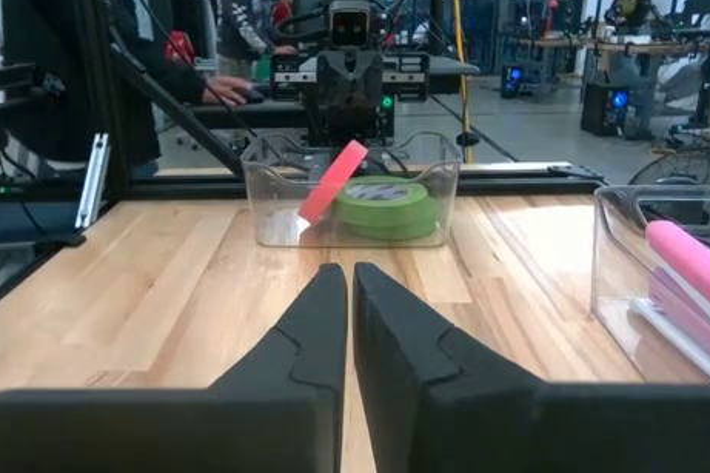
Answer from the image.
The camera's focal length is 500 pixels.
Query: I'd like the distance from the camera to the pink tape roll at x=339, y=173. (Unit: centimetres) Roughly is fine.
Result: about 57 cm
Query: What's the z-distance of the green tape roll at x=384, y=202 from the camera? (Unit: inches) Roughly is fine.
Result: about 23 in
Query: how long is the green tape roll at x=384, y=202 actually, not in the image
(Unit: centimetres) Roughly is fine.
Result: about 12 cm
